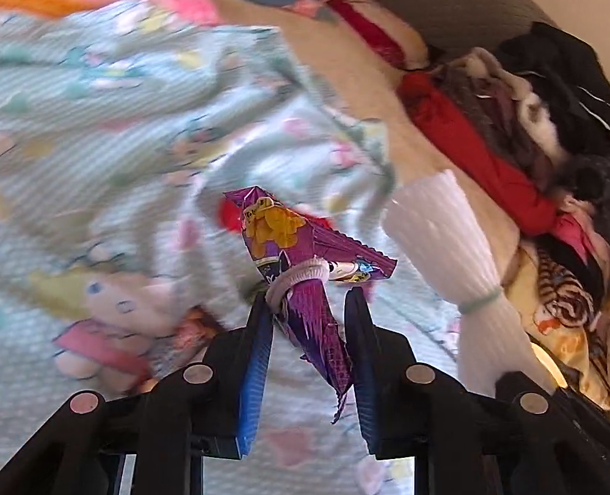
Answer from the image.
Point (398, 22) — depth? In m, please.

It's roughly 1.257 m from the lens.

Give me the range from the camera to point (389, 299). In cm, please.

I'd say 35.3 cm.

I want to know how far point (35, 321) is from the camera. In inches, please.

It's roughly 6.2 in from the lens.

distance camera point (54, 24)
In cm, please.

24.0 cm from the camera.

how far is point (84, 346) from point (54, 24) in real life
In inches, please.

It comes to 11.3 in.

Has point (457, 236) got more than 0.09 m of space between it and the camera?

yep

